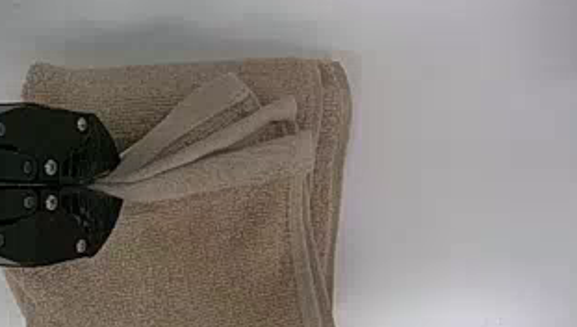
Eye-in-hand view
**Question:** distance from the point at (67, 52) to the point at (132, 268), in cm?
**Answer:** approximately 13.0 cm

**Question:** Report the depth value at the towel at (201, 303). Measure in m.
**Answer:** approximately 0.228 m

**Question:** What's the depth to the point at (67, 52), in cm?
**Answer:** approximately 22.6 cm

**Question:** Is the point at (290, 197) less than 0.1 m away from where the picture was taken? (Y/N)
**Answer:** N

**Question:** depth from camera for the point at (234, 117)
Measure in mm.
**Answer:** approximately 225 mm

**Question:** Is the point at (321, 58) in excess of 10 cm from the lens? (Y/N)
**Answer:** Y

